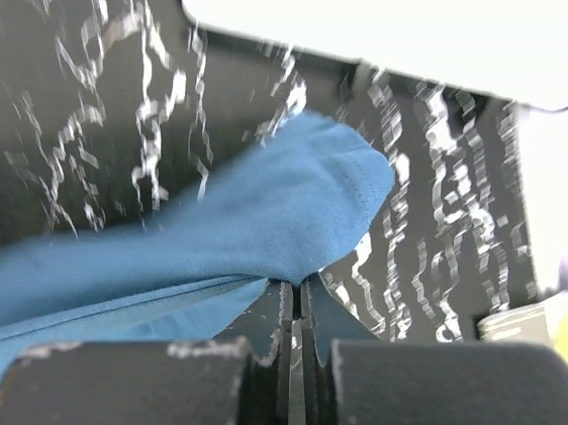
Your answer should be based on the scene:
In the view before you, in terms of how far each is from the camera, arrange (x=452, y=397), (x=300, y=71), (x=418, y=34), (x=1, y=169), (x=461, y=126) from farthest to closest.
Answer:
(x=461, y=126), (x=300, y=71), (x=418, y=34), (x=1, y=169), (x=452, y=397)

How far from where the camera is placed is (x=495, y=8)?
32.4 cm

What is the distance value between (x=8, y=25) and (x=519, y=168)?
0.505 m

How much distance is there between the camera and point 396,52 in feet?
1.177

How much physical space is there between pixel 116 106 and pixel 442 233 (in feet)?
1.089

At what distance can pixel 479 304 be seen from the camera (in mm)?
412

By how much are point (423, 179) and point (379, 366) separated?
1.305 ft

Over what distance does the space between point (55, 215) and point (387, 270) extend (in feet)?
0.987

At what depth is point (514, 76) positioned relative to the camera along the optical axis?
0.380 metres

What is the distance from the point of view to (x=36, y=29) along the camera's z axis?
33.0 cm

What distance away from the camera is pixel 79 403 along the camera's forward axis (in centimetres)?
3.1

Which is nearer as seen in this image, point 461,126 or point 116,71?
point 116,71

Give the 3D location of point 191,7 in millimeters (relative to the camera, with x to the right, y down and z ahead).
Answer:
(-74, -165, 323)

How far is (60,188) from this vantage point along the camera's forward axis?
1.080 feet

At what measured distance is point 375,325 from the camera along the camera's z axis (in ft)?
1.263

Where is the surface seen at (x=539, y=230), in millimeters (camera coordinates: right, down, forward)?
(290, 21, 434)

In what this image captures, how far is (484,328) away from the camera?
15.80 inches

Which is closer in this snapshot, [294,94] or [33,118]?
[33,118]

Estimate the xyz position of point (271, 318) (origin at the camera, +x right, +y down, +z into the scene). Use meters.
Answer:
(-0.003, 0.025, 0.091)

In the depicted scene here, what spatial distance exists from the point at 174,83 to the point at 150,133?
0.050 m

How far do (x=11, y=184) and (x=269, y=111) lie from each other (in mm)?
220

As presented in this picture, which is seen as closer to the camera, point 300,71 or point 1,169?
point 1,169

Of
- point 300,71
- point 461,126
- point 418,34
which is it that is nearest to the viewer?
point 418,34
